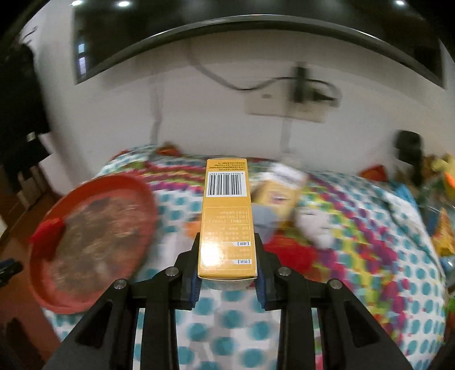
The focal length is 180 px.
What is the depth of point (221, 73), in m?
0.319
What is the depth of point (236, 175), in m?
0.114
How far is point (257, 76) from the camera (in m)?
0.303
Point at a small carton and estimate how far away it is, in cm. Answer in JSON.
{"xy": [226, 263], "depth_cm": 8.3}
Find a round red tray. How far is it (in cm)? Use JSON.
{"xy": [128, 186], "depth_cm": 34.8}
